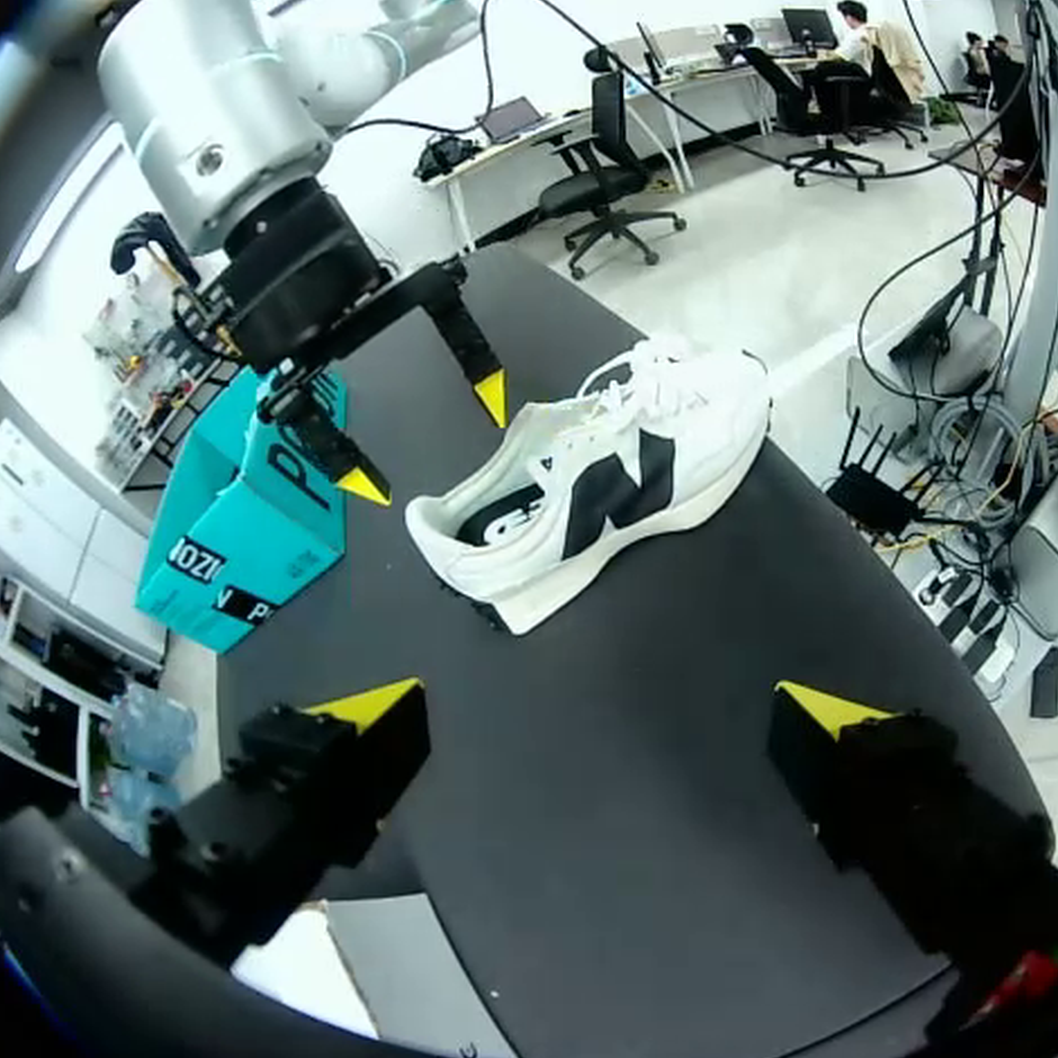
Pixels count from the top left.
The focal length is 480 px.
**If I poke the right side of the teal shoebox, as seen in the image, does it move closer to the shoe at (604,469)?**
no

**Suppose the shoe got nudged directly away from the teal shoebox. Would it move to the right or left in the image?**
right

